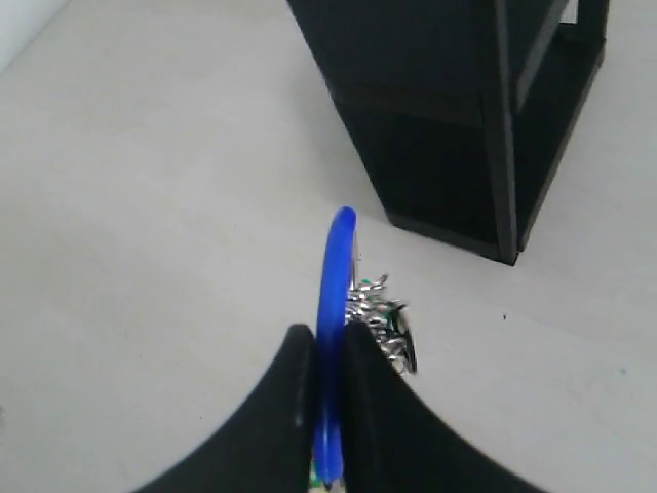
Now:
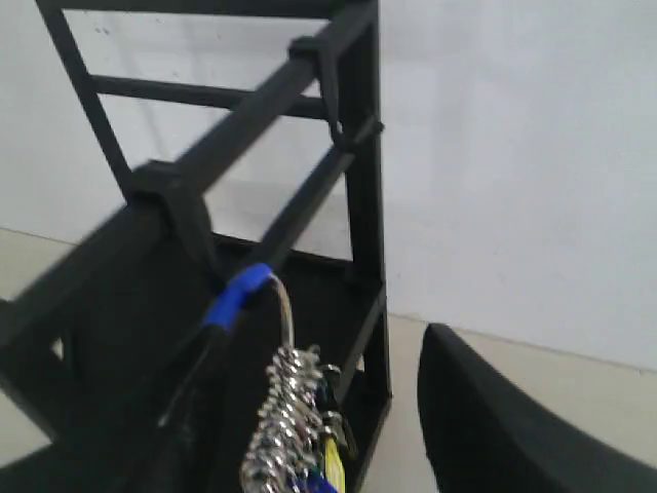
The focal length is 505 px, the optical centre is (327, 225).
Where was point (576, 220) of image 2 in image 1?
out of view
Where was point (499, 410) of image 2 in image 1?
on the gripper
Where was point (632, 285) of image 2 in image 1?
out of view
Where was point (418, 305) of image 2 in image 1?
out of view
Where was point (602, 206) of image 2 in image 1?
out of view
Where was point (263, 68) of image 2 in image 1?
out of view
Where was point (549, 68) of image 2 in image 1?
out of view
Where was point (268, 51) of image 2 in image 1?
out of view
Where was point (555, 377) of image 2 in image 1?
out of view
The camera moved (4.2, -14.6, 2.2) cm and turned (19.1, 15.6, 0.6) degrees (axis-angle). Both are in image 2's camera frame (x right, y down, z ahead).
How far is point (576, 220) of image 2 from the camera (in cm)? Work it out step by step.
Same point in image 1: out of view, so can't triangulate
Depth: about 40.5 cm
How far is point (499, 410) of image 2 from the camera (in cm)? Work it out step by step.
Same point in image 1: it moves with the camera, so can't triangulate
Depth: about 8.0 cm
